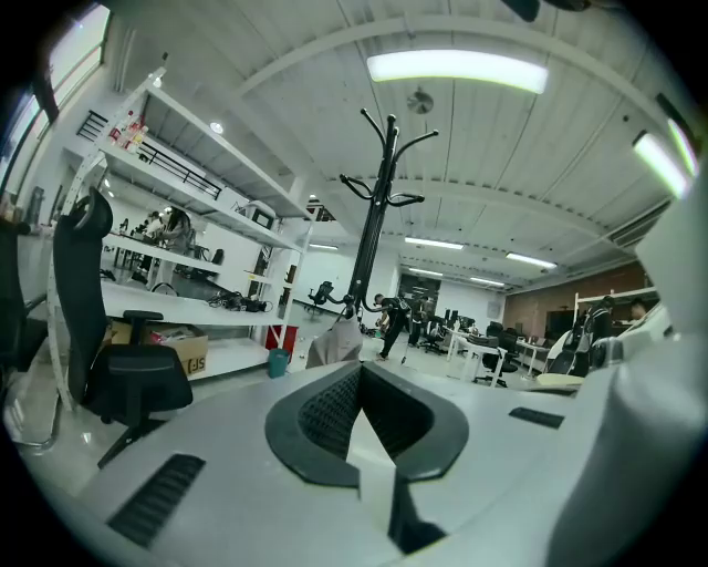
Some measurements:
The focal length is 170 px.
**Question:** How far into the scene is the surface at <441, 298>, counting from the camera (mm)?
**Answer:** roughly 5209 millimetres

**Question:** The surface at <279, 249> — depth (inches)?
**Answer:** roughly 77.4 inches

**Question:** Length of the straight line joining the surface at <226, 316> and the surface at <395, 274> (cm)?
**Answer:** roughly 448.0 centimetres

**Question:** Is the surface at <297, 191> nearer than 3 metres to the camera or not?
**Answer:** yes

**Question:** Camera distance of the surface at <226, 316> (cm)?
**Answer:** roughly 117.8 centimetres

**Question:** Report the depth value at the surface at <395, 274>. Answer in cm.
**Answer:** roughly 499.7 centimetres

